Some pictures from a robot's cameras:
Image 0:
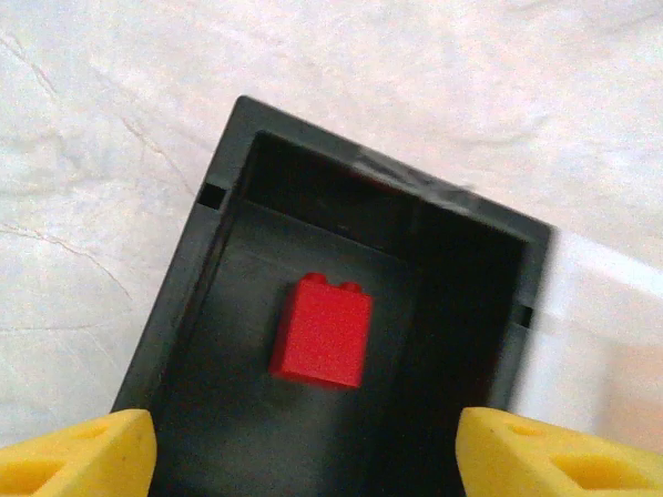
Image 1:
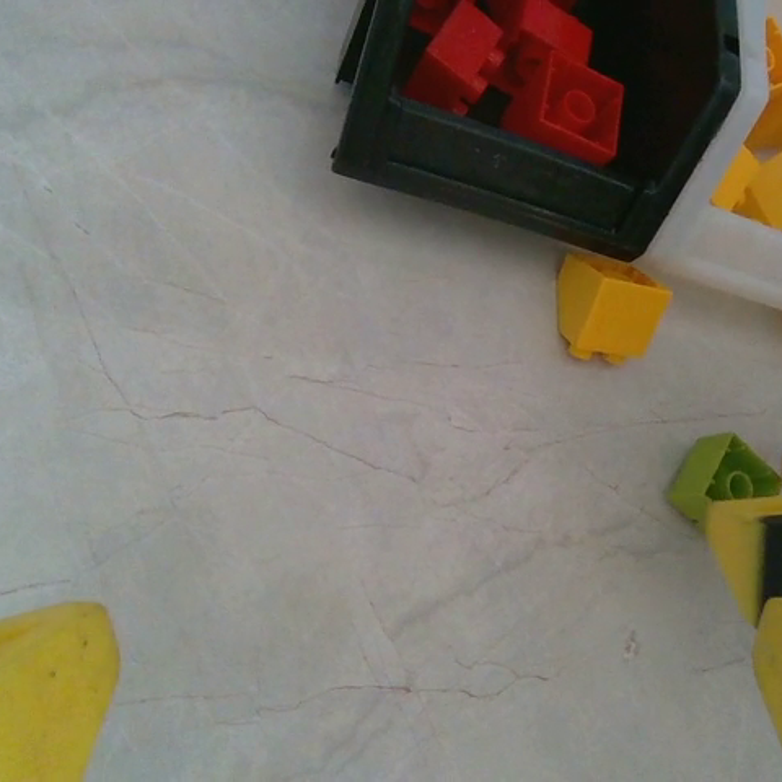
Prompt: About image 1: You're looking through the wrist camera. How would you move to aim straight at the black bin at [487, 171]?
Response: right 2.0 centimeters and up 4.5 centimeters

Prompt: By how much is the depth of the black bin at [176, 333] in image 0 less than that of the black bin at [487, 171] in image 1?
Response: 8.6 centimeters

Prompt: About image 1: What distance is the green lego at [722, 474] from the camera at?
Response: 25.0 centimeters

